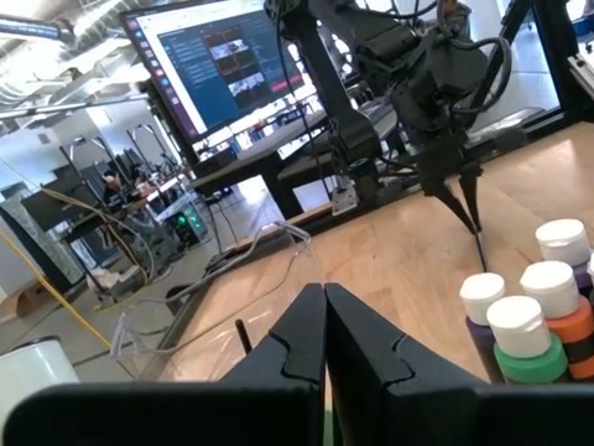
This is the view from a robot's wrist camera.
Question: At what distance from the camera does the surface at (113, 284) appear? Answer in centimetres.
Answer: 425.9cm

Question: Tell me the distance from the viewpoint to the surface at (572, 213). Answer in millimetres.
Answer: 458mm

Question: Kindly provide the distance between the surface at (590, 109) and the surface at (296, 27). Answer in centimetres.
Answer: 49.2cm

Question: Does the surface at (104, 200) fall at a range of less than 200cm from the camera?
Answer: Nope

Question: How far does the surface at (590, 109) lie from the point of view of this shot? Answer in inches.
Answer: 25.8in

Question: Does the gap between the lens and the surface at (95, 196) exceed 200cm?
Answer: Yep

